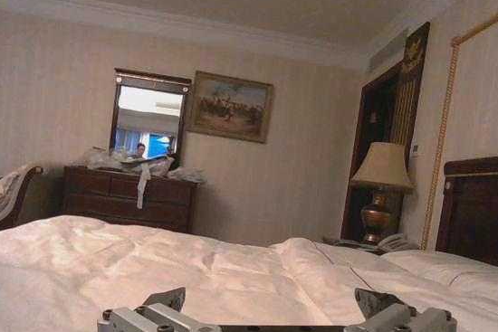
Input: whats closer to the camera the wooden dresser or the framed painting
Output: wooden dresser
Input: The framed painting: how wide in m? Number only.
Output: 0.80
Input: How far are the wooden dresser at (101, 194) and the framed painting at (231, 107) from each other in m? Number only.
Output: 1.57
